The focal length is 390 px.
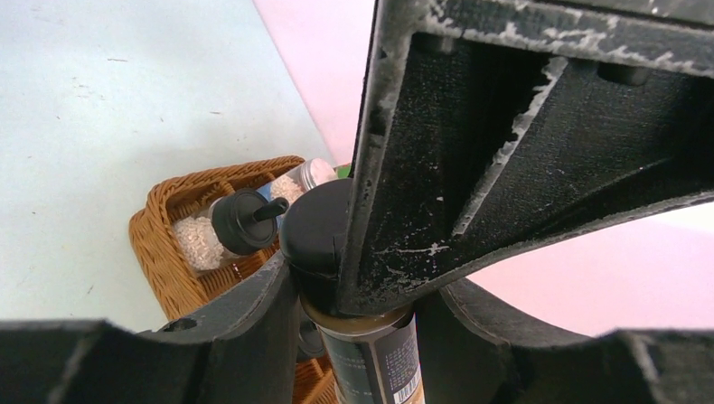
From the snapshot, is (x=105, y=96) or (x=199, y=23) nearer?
(x=105, y=96)

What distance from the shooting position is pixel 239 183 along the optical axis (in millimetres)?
501

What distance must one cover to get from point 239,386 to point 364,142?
1.80 inches

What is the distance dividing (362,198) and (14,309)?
0.35 metres

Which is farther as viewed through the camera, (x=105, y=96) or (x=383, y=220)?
(x=105, y=96)

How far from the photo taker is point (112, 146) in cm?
42.1

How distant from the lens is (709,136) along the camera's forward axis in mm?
66

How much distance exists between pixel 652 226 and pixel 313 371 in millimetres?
576

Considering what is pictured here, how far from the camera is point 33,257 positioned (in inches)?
12.67

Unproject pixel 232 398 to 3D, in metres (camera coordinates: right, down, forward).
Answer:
(-0.020, 0.032, 0.063)

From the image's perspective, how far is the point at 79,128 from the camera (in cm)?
40.0

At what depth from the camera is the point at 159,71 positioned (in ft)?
1.71

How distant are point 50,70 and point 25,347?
487 mm

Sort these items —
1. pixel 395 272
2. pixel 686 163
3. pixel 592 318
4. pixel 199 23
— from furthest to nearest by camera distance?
pixel 592 318, pixel 199 23, pixel 395 272, pixel 686 163

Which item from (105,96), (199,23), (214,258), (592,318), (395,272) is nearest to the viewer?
(395,272)

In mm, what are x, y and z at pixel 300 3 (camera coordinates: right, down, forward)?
(-113, -398, 780)

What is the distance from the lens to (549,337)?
0.06 m

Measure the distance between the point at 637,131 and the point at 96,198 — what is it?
0.44 meters

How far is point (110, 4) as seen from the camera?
0.50m

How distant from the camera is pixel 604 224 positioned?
76 mm

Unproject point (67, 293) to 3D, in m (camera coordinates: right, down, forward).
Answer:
(-0.246, 0.077, 0.331)

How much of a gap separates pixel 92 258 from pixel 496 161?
1.309 feet

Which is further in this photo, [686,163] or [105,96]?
[105,96]
